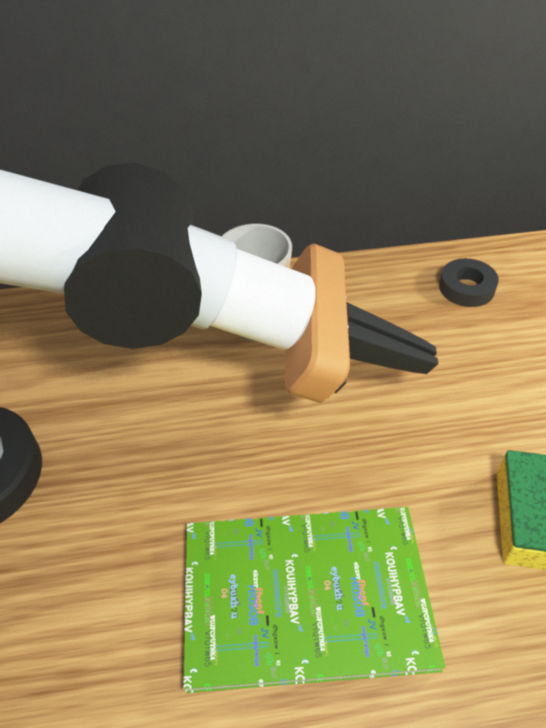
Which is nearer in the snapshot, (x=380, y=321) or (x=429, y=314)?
(x=380, y=321)

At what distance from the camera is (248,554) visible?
0.538m

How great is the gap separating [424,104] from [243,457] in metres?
0.607

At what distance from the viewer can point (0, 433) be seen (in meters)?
0.598

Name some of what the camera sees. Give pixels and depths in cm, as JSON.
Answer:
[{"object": "book", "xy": [306, 601], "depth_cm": 51.1}]

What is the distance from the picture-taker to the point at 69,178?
925 millimetres

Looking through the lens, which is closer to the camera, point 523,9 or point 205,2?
point 205,2

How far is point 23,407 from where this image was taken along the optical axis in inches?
26.04

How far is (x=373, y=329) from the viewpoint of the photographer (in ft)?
1.816

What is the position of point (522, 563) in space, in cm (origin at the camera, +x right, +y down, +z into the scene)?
(21.0, 16.7, 53.1)

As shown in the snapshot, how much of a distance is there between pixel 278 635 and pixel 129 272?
0.981 ft

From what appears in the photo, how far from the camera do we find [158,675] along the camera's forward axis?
19.23 inches

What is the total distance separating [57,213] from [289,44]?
54.3 cm

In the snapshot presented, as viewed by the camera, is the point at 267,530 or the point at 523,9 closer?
the point at 267,530

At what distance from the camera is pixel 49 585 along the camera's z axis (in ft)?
1.760

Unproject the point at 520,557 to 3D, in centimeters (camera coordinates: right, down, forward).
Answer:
(20.5, 16.1, 52.5)

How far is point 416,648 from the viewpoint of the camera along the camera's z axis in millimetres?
485

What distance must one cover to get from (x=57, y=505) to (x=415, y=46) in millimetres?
731
